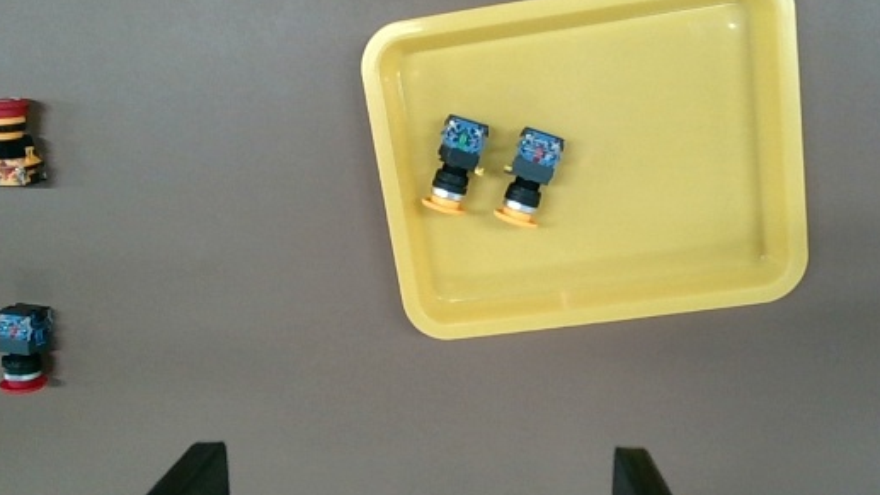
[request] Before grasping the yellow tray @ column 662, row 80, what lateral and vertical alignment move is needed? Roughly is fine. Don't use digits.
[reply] Right: seventeen centimetres, up: thirteen centimetres
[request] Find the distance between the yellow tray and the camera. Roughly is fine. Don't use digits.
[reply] Fifty-three centimetres
